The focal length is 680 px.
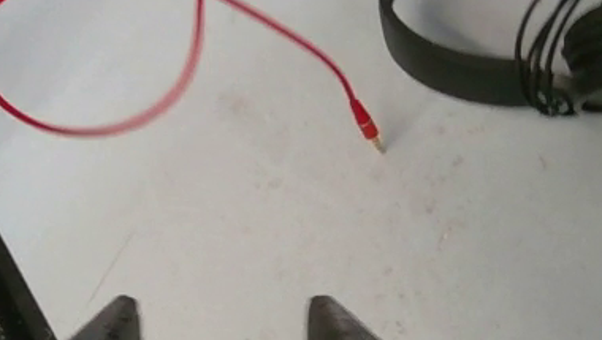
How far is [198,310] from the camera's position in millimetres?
347

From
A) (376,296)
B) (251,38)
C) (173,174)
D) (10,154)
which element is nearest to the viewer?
(376,296)

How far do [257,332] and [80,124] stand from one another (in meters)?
0.204

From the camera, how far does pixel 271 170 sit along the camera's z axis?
37.3 cm

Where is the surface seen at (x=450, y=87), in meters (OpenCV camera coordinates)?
(0.066, -0.036, 0.320)

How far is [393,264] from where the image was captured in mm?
323

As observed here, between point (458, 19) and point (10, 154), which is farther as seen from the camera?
point (10, 154)

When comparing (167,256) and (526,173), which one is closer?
(526,173)

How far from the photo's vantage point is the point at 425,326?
30.5cm

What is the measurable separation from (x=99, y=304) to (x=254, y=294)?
3.79 inches

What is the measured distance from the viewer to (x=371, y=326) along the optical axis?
0.313 m

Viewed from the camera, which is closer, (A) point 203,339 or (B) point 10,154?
(A) point 203,339

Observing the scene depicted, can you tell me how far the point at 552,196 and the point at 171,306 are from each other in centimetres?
19.3

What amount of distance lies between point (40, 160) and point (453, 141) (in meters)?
0.267

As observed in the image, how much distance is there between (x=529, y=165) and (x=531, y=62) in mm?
53

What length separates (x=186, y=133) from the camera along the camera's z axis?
0.408 m

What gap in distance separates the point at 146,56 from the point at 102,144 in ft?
0.224

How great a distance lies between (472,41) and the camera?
14.45 inches

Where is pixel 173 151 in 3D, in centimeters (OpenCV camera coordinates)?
(-7.7, -1.1, 40.5)

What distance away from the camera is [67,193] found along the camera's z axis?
42.0 centimetres

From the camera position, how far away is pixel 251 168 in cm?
37.9

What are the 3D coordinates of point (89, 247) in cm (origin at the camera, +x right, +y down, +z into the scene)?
(-12.6, 4.6, 39.3)

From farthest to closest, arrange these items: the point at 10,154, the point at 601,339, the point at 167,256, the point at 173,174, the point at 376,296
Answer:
1. the point at 10,154
2. the point at 173,174
3. the point at 167,256
4. the point at 376,296
5. the point at 601,339
